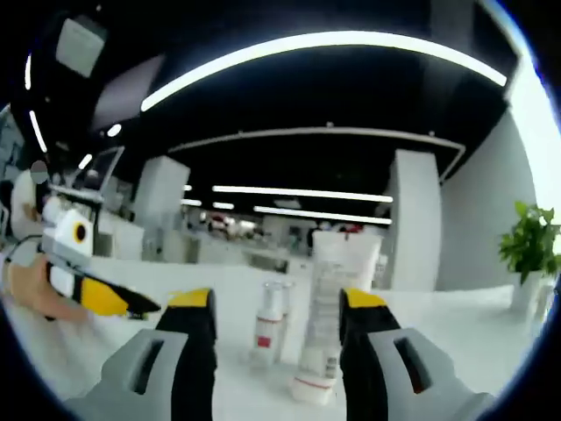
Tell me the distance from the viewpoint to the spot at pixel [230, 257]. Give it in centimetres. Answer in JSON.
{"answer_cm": 272}

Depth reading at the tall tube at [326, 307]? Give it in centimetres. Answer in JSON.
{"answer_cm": 18}

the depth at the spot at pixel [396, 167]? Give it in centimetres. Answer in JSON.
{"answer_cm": 245}

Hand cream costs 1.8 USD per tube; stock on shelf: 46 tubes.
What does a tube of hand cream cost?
A tube of hand cream costs 1.8 USD.

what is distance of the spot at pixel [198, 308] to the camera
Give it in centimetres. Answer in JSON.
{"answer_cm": 8}

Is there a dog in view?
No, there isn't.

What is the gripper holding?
The gripper doesn't appear to be holding anything.

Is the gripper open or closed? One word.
Open

